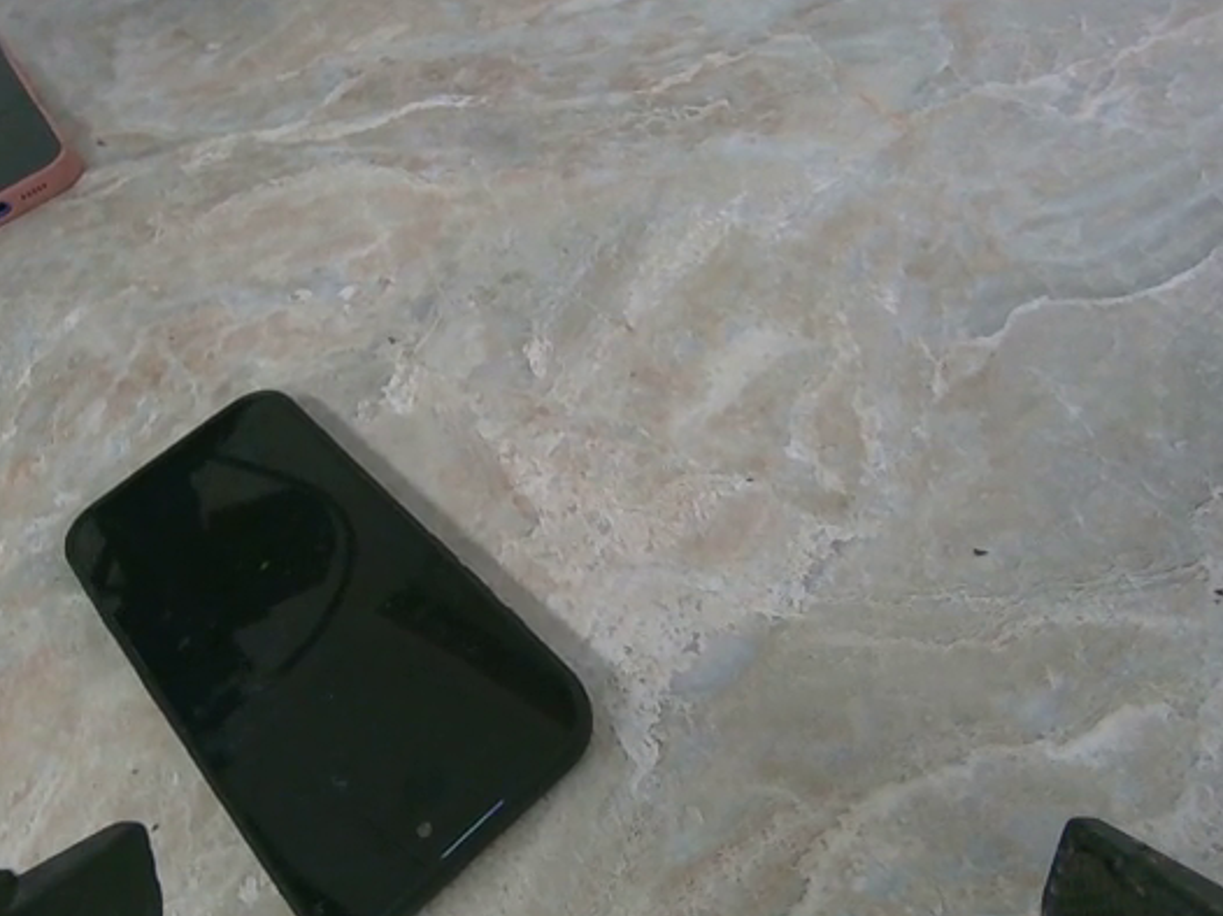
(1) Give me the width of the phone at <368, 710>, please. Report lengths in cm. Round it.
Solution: 7
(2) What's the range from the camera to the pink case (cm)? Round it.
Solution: 35
